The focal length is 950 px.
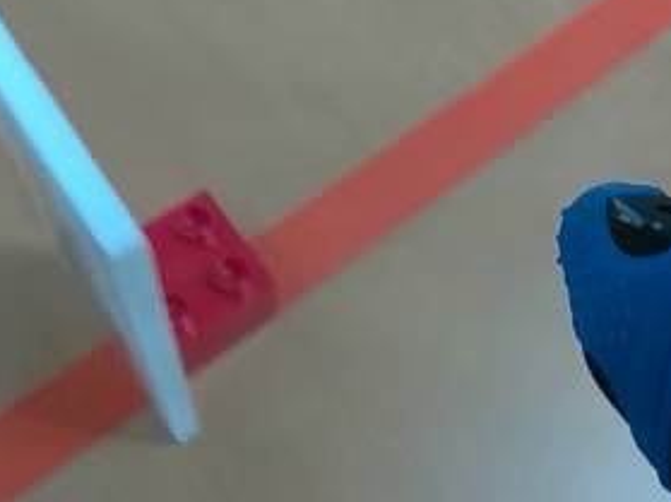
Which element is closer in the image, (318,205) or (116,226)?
(116,226)

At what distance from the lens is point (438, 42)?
264 mm

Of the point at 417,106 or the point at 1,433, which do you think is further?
the point at 417,106

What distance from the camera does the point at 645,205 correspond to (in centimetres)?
10.7

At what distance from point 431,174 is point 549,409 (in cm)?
6.7

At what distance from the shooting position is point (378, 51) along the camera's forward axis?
10.36 inches

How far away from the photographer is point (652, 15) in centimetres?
26.6

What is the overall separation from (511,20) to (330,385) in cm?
11.7

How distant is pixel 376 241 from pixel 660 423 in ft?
0.475

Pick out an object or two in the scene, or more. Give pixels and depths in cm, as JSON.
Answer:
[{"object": "small red studded toy brick", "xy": [208, 272], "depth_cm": 23.5}]

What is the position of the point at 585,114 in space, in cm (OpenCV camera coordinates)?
(6.8, -3.8, 25.5)

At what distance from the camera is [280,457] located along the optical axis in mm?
224

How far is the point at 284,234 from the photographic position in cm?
24.4

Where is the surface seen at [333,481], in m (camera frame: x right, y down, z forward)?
(-0.001, 0.053, 0.222)

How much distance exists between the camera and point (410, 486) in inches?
8.72

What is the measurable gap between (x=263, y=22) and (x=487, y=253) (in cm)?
9.3

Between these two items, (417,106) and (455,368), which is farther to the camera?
(417,106)

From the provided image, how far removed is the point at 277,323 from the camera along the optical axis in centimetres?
23.6
